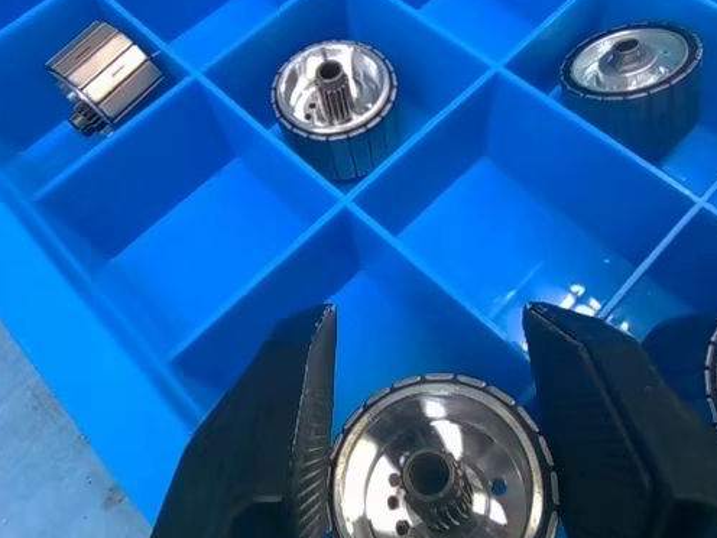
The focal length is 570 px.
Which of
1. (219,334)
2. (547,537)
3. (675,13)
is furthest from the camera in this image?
(675,13)

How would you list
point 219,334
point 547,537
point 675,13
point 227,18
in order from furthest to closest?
point 227,18, point 675,13, point 219,334, point 547,537

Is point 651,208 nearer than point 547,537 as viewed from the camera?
No

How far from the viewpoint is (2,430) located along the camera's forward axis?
0.515ft

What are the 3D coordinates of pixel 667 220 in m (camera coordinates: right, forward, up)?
(0.069, 0.125, 0.011)

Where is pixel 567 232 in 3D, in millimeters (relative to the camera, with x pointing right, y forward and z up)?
(55, 148, 10)

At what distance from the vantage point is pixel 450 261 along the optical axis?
149 millimetres

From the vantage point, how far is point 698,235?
0.12 metres

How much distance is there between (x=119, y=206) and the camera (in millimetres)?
154

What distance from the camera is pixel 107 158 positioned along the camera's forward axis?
144mm

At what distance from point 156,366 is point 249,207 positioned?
6.9 cm

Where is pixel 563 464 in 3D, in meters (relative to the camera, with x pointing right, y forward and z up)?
(0.034, 0.093, -0.033)

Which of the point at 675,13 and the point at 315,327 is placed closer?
the point at 315,327

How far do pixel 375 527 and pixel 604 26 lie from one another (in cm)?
14.7

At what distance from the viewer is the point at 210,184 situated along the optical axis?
170mm

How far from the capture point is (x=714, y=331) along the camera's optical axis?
109mm

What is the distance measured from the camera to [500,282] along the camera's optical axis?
5.72 inches

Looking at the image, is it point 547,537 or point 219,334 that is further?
point 219,334

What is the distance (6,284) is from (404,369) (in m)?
0.09

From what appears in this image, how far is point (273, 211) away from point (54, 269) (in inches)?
2.65

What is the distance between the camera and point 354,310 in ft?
0.48

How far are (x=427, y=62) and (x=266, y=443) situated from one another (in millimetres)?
119

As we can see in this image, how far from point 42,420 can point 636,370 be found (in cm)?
15.2
